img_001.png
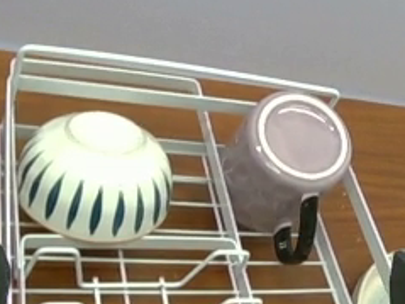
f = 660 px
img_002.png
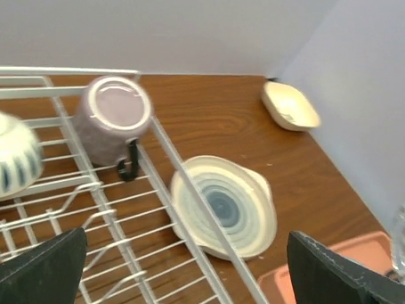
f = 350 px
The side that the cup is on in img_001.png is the right.
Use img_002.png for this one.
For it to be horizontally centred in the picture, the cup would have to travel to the right.
